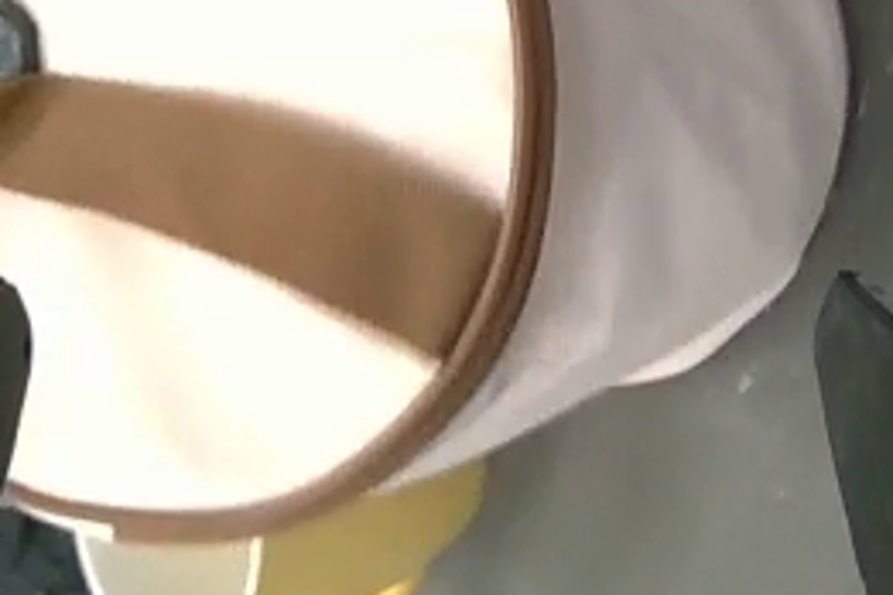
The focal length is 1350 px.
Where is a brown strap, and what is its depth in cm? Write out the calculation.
Pixel: (268, 189)
Endpoints: (183, 241), (235, 100)
Size in the image = sqrt((235 - 183)^2 + (241 - 100)^2) = 150 px
Real size ≈ 2.7 cm
Distance = focal length * real size / size in the image = 1350 * 2.7 / 150 = 24.3 cm
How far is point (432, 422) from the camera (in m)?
0.21
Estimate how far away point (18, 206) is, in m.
0.27
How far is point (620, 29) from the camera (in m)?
0.23
